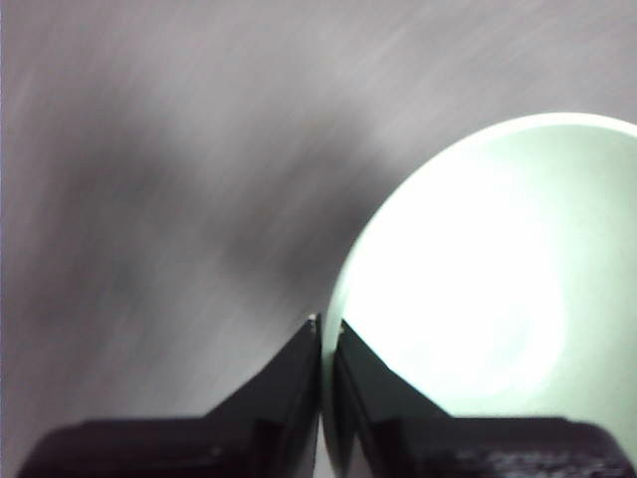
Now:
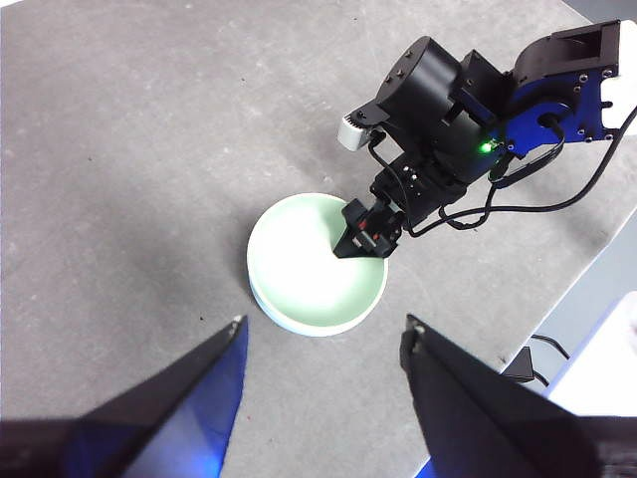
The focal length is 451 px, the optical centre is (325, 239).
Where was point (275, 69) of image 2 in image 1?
out of view
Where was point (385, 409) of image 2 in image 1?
out of view
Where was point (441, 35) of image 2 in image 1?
out of view
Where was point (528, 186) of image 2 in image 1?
out of view
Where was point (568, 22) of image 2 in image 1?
out of view
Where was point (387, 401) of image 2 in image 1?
out of view
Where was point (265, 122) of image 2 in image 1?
[416, 45]
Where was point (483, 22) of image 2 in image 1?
out of view
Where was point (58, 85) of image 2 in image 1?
out of view
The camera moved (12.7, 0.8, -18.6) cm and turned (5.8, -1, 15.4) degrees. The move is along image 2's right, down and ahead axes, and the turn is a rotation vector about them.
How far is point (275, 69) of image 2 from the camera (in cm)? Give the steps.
Same point in image 1: out of view, so can't triangulate
Depth by eye ≈ 65.9 cm
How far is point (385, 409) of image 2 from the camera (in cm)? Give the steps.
Same point in image 1: out of view, so can't triangulate
Depth by eye ≈ 46.2 cm
